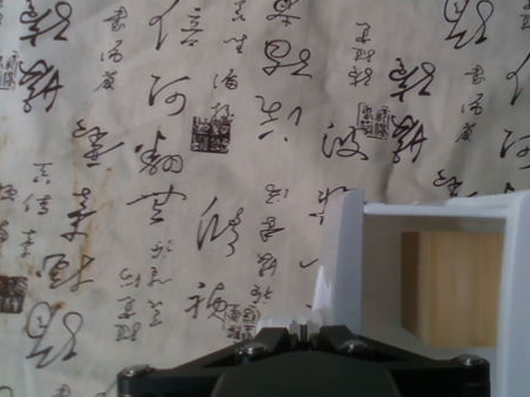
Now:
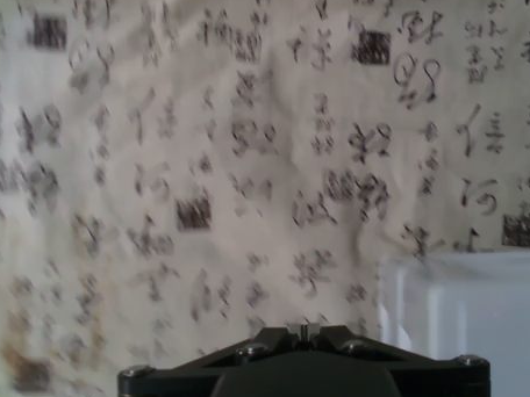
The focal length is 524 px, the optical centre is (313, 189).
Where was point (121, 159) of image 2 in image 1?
[135, 65]
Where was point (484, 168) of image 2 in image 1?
[527, 120]
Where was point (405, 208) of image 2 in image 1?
[440, 153]
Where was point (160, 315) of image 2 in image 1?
[161, 239]
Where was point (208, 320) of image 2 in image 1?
[214, 251]
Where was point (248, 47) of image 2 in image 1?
out of view
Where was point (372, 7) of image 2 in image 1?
out of view
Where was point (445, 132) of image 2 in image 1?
[492, 77]
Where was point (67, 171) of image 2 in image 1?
[73, 69]
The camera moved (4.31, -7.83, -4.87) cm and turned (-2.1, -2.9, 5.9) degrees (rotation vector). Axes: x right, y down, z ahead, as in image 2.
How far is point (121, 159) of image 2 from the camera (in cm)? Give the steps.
Same point in image 1: (135, 65)
Lens distortion: small
Corrected for the turn = (135, 65) rotated by (2.1, 2.9, -5.9) degrees = (150, 64)
Parallax in y = 64 − 159 = -95 px
Pixels from centre = 64 − 189 = -125 px
Depth = (focal length × move down − pixels from centre × move ahead) ÷ parallax = (524 × (-7.83) − (-125) × (-4.87)) ÷ (-95) = (-4102.92 − 608.75) ÷ (-95) = -4711.67 ÷ (-95) = 49.6 cm
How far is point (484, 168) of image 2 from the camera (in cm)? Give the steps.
Same point in image 1: (527, 120)
Lens distortion: small
Corrected for the turn = (527, 120) rotated by (2.1, 2.9, -5.9) degrees = (551, 75)
Parallax in y = 75 − 168 = -93 px
Pixels from centre = 75 − 189 = -114 px
Depth = (focal length × move down − pixels from centre × move ahead) ÷ parallax = (524 × (-7.83) − (-114) × (-4.87)) ÷ (-93) = (-4102.92 − 555.18) ÷ (-93) = -4658.1 ÷ (-93) = 50.1 cm
